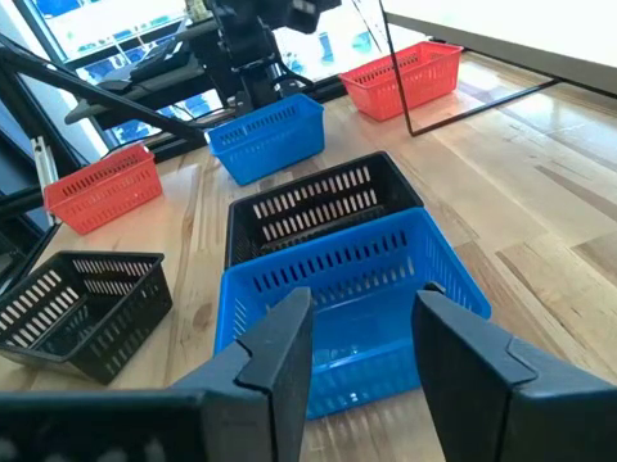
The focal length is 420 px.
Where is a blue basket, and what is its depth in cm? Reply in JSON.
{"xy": [364, 267], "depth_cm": 31.4}
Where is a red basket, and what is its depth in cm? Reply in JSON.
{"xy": [107, 188], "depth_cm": 56.4}
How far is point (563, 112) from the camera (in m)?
0.458
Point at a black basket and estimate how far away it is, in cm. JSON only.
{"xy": [73, 320], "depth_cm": 39.5}
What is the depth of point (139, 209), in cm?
58.5
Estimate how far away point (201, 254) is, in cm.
43.9
